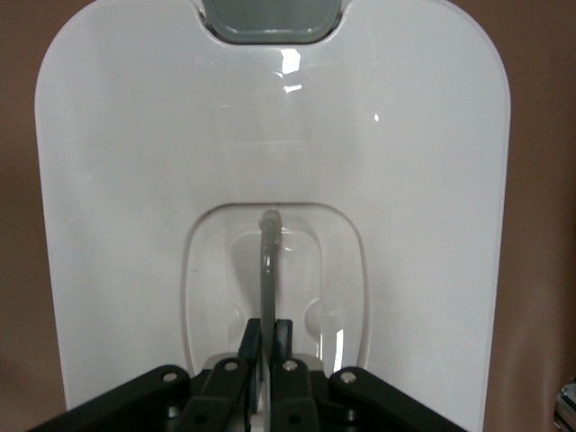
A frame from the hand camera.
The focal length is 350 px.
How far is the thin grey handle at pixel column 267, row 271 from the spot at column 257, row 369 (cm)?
5.0cm

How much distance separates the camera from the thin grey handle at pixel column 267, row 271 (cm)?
17.3cm

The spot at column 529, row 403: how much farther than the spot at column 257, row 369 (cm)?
41.1cm

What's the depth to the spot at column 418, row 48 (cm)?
15.7cm

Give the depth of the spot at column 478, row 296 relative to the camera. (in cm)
17.6cm

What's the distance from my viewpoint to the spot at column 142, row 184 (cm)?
17.6cm

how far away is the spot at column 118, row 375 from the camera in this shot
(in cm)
18.9cm

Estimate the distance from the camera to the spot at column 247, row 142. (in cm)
16.9cm

